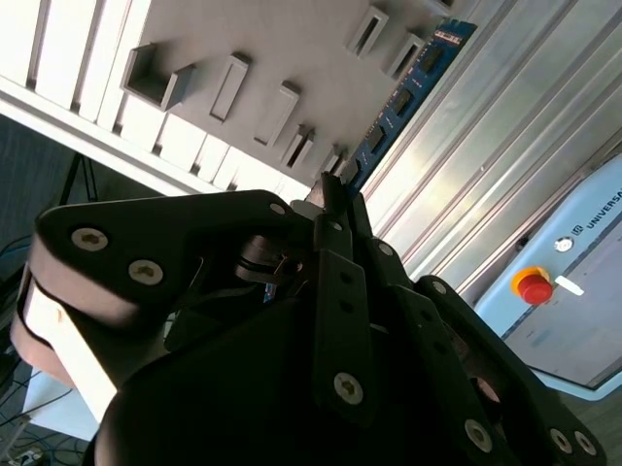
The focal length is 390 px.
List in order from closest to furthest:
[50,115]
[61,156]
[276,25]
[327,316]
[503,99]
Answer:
[327,316] < [276,25] < [503,99] < [50,115] < [61,156]

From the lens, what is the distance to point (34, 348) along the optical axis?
0.088 meters

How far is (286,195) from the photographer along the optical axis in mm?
386

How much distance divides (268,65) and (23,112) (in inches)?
9.25

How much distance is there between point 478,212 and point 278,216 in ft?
1.063

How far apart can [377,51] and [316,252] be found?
256mm

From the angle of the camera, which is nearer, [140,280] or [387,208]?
[140,280]

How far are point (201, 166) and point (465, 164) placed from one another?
0.252 meters

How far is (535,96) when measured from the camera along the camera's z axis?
1.071ft

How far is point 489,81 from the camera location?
0.321 meters

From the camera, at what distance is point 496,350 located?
0.107m

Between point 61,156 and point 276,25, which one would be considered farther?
point 61,156

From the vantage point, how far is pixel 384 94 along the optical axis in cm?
32.6

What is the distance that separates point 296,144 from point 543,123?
0.720ft

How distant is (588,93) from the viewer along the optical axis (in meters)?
0.323

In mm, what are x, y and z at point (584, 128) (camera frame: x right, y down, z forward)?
(245, -90, 339)

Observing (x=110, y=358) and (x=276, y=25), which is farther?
(x=276, y=25)

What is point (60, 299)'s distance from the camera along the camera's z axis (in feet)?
0.244

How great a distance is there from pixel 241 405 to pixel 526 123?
363mm

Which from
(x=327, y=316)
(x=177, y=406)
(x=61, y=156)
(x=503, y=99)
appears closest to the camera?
(x=177, y=406)

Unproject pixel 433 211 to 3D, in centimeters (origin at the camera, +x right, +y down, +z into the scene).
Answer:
(12.5, -1.9, 38.8)

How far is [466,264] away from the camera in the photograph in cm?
41.9

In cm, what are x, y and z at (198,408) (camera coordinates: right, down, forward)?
(-1.7, 2.8, 6.0)
